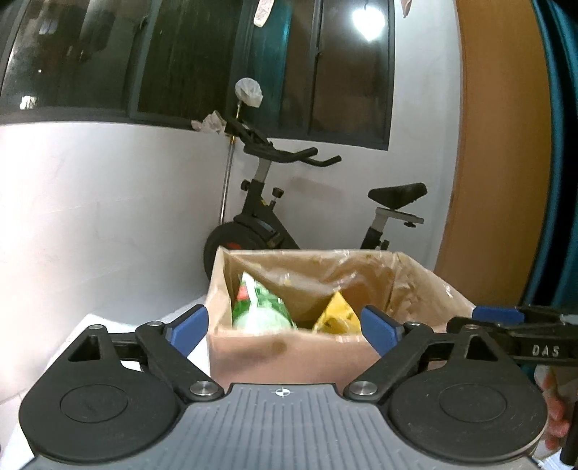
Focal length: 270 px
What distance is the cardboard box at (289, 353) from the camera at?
The cardboard box at (289, 353) sits about 19.9 centimetres away.
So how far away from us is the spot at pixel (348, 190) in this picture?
It's roughly 143.4 centimetres from the lens.
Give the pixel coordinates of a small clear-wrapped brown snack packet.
This image doesn't seem to have a small clear-wrapped brown snack packet in it.
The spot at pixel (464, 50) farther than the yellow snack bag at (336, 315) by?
About 15.1 centimetres.
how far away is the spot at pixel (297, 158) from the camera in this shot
Depth: 109.6 centimetres.
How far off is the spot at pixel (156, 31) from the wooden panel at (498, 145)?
roughly 179.4 centimetres
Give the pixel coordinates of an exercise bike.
(275, 224)
